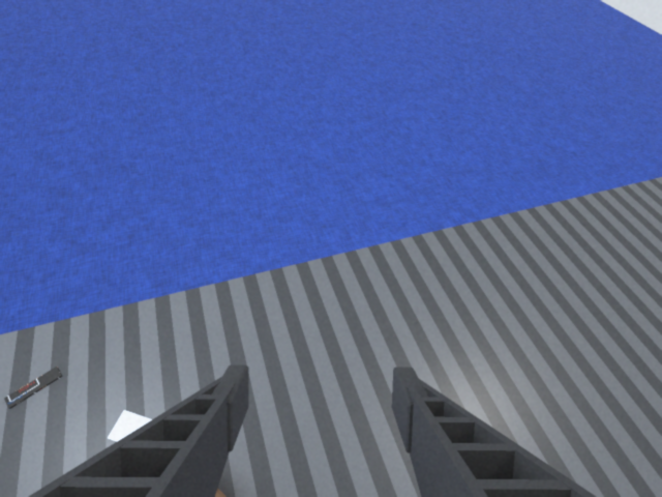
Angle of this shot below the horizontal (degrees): 53
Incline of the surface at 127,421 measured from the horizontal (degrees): 0
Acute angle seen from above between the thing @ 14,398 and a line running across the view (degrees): 43
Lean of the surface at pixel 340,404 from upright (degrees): 90
